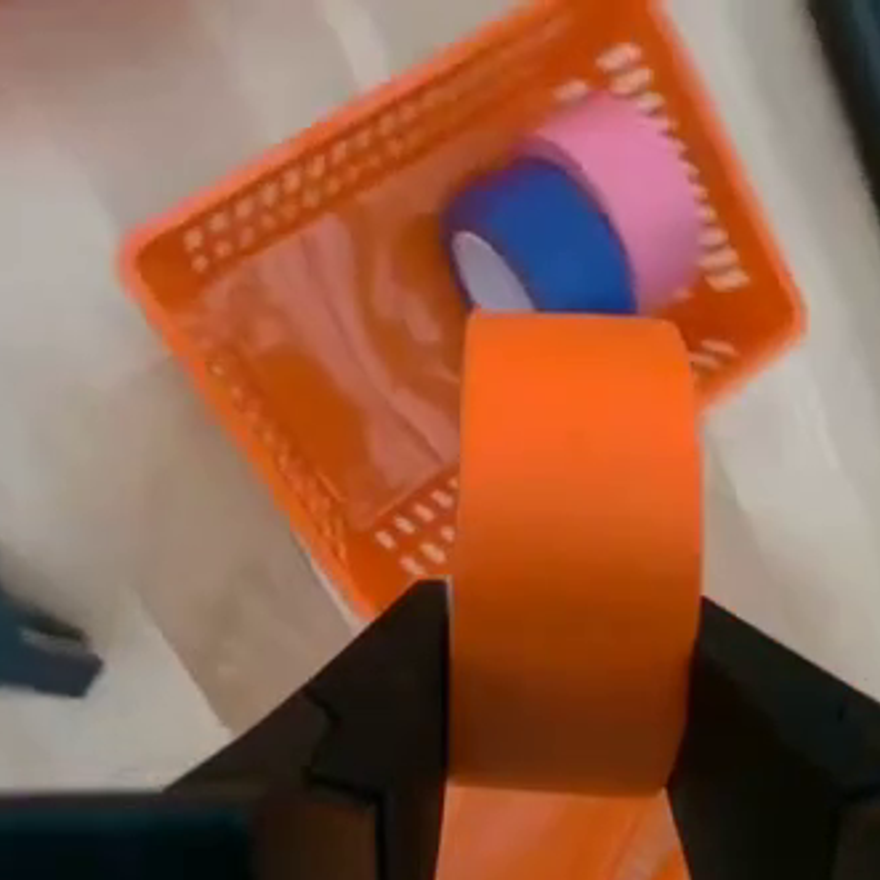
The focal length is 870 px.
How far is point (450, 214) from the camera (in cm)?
24.3
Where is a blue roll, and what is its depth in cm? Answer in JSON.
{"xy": [538, 253], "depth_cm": 21.5}
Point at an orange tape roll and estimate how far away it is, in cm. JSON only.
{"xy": [578, 463], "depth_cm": 8.5}
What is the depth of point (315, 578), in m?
0.27
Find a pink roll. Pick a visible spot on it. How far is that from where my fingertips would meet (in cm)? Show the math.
Where the fingertips would meet: at (562, 624), depth ≈ 10.9 cm
Pink roll: at (602, 142), depth ≈ 21.9 cm
Ahead = object depth - fingertip depth = 21.9 - 10.9 = 11.0 cm
Right of the fingertips ≈ 2.1 cm
Down from the fingertips ≈ -10.4 cm
Distance = √(ahead² + right² + down²) = √(11.0² + 2.1² + (-10.4)²) = 15.3 cm
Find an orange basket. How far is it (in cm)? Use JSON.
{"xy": [288, 275], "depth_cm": 25.1}
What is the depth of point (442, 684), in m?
0.09
